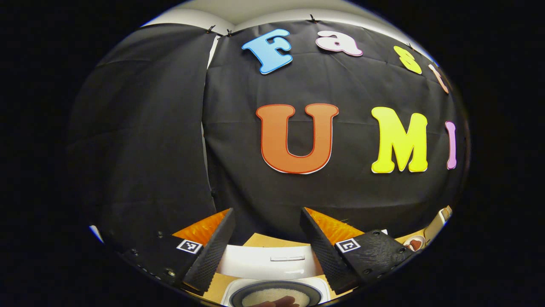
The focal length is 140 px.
> camera to the spot at pixel 322,209 distance pls
Round it.
48 cm.
> Could you estimate how far the spot at pixel 273,212 is from the camera? Round it.
53 cm.
> I need the actual distance from the spot at pixel 348,230 to the spot at pixel 314,106, not the on-screen one. Round it.
48 cm.
> Work out how far the spot at pixel 214,251 is from the camera's viewpoint. Round it.
7 cm.
